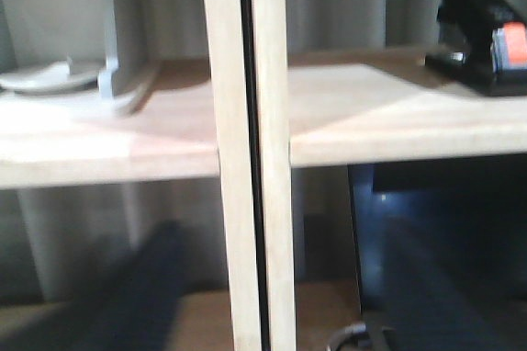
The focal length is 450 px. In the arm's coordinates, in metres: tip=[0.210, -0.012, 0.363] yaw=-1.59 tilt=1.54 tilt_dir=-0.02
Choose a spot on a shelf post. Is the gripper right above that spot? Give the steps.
Shelf post: at (247, 155)
Spot straight below the gripper: (287, 349)
Error right in the image ≈ -0.019 m
Error up in the image ≈ 0.140 m
Image right, in the arm's axes = (cos(yaw), sin(yaw)) = (cos(-1.59), sin(-1.59)) = (-0.019, -1.000)
Image up, in the arm's axes = (-sin(yaw), cos(yaw)) = (1.000, -0.019)
Move = error right * image right + error up * image up = -0.019 * (-0.019, -1.000) + 0.140 * (1.000, -0.019) = (0.140, 0.016) m
New position = tip + move = (0.210, -0.012) + (0.140, 0.016) = (0.350, 0.004) m
Length of the move = sqrt(0.140^2 + 0.016^2) = 0.141 m
Lined up (within 0.02 m)? 0.141 >= 0.02, so no
